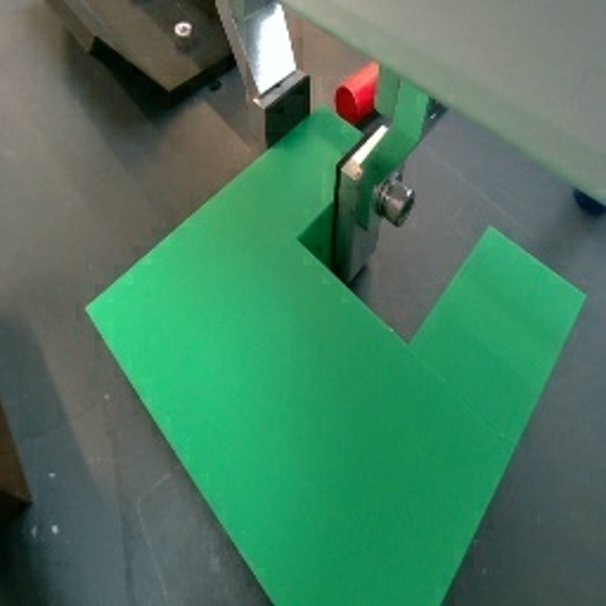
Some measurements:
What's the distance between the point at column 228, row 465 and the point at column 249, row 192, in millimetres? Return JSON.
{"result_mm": 67}
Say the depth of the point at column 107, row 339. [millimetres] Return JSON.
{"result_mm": 100}
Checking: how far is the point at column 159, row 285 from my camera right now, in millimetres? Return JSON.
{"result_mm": 107}
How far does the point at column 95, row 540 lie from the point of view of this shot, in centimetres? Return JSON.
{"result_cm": 10.7}
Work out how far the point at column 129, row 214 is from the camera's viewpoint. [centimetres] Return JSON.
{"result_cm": 15.9}
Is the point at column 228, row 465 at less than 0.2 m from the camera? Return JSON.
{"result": true}
